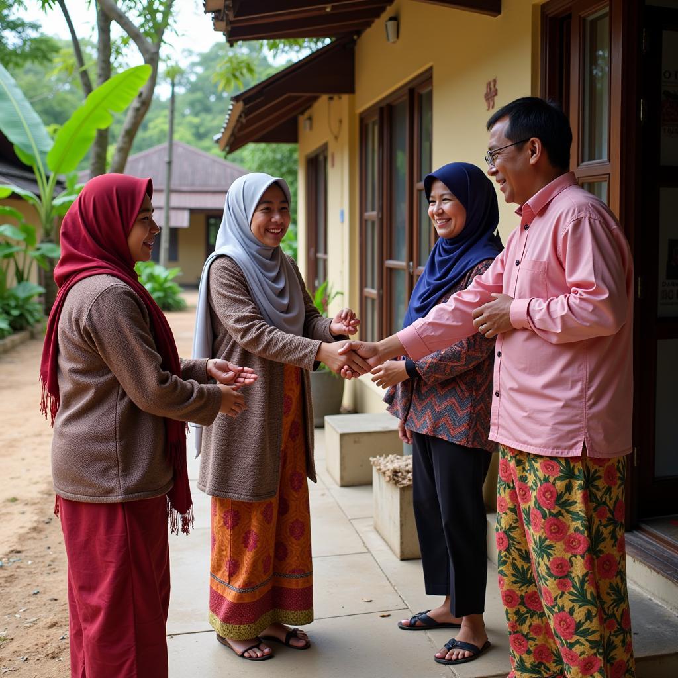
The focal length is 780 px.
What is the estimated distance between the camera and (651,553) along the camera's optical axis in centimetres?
331

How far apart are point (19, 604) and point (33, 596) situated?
100 millimetres

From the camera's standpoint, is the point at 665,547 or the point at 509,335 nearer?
the point at 509,335

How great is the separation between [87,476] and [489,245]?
5.72ft

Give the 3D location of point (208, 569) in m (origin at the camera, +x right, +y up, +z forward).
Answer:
(-0.67, -1.19, 4.01)

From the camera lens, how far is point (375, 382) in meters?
3.15

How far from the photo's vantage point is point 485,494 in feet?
14.0

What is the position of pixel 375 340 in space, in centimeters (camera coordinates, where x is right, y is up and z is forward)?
(34, -2, 726)

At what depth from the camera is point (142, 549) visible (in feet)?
7.69

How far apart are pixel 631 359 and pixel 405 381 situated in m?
1.07

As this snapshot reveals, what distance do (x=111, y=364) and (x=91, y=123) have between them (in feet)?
28.9

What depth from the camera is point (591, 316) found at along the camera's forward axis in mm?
2197

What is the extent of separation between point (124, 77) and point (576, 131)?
23.4 feet

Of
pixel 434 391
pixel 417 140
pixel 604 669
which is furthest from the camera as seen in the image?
pixel 417 140

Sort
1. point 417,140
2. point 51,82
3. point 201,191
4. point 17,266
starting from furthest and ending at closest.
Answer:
point 51,82 → point 201,191 → point 17,266 → point 417,140

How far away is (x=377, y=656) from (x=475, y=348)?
1.28 m

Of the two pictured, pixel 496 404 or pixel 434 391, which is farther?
pixel 434 391

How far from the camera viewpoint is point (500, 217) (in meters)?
4.25

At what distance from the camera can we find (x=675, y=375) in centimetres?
385

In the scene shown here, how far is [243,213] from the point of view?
3.09m

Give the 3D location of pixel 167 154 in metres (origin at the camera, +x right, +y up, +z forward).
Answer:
(-5.50, 5.93, 25.05)

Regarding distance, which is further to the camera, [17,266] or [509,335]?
[17,266]

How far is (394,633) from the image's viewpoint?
10.8ft
